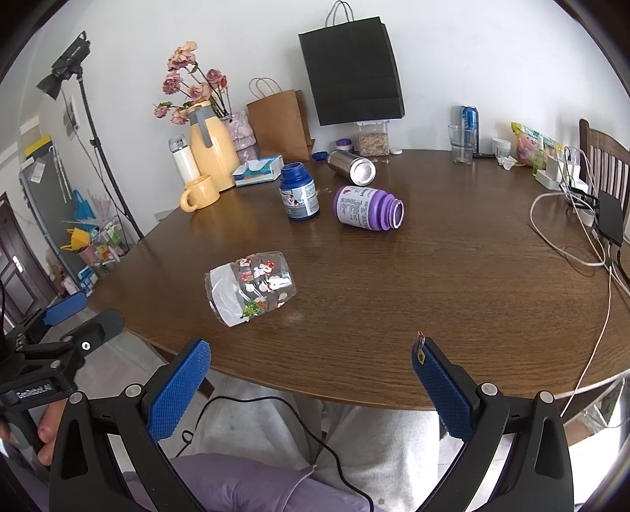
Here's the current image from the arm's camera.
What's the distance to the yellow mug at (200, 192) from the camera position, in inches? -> Approx. 24.1 inches
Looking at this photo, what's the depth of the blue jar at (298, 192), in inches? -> Approx. 15.9 inches
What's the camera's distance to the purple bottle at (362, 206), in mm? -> Approx. 335 millimetres
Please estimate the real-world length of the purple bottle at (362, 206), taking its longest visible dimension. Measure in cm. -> Approx. 10.8 centimetres
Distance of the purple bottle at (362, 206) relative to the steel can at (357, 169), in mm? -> Approx. 198 millimetres
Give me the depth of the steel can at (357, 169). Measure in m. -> Approx. 0.488 metres
